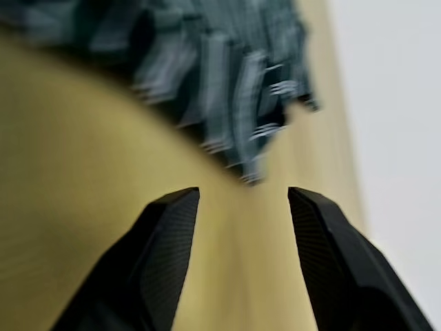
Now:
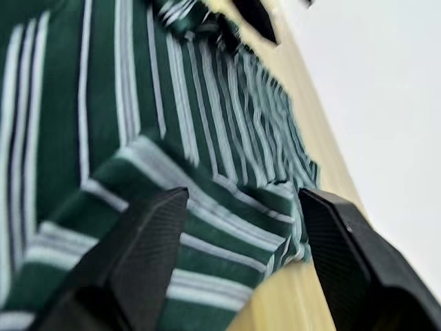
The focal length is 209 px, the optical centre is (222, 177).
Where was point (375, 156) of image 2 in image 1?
[384, 38]
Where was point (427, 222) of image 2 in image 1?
[410, 107]
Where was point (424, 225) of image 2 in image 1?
[406, 109]
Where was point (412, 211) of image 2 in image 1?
[400, 96]
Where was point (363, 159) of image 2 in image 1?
[372, 41]
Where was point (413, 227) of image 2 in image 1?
[396, 111]
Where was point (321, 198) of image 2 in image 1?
on the gripper
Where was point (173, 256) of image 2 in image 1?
on the gripper
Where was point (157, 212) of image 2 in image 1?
on the gripper
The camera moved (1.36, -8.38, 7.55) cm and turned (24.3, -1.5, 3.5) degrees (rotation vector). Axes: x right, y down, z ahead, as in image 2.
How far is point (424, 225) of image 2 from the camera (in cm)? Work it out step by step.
In image 1: (406, 109)
Lens distortion: small
With the camera's turn undone = (406, 109) rotated by (-24.3, 1.5, -3.5) degrees = (404, 189)
Shift in y = 189 - 225 = -36 px
Pixels from centre = 189 - 177 = 12 px
Depth = (focal length * move down - pixels from centre * move ahead) / shift = (209 * (-8.38) - 12 * 7.55) / (-36) = (-1751.42 - 90.6) / (-36) = -1842.02 / (-36) = 51.2 cm
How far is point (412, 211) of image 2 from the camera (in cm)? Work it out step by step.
In image 1: (400, 96)
Lens distortion: small
With the camera's turn undone = (400, 96) rotated by (-24.3, 1.5, -3.5) degrees = (393, 178)
Shift in y = 178 - 211 = -33 px
Pixels from centre = 178 - 177 = 1 px
Depth = (focal length * move down - pixels from centre * move ahead) / shift = (209 * (-8.38) - 1 * 7.55) / (-33) = (-1751.42 - 7.55) / (-33) = -1758.97 / (-33) = 53.3 cm
